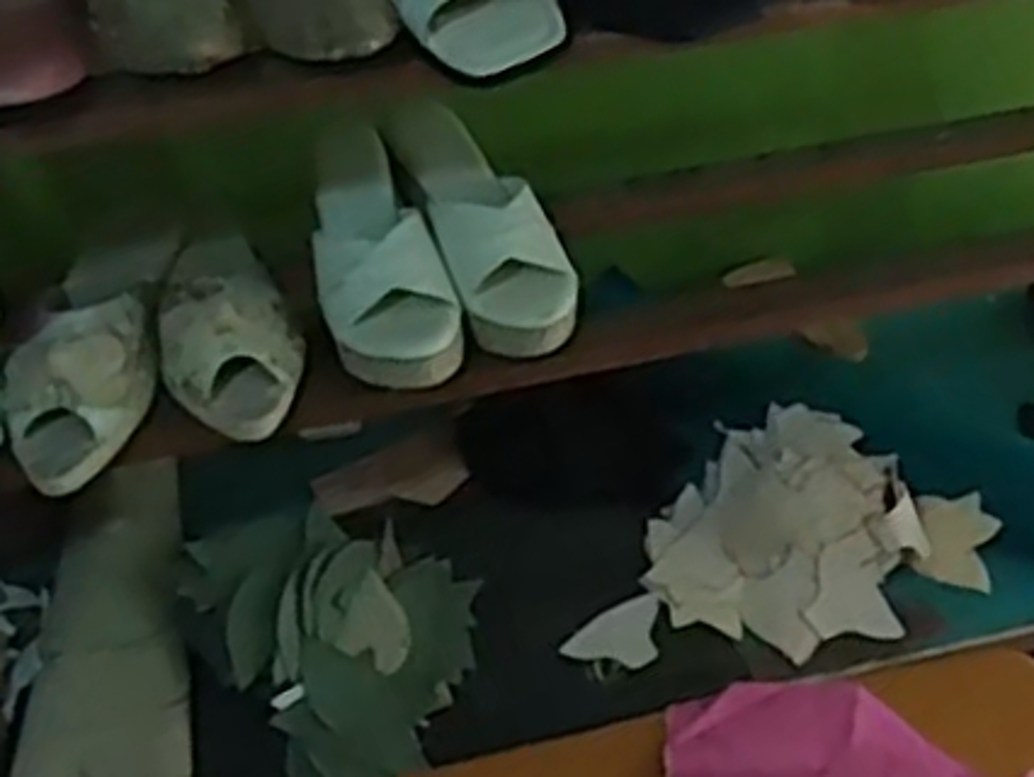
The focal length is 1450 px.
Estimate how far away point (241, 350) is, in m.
0.938
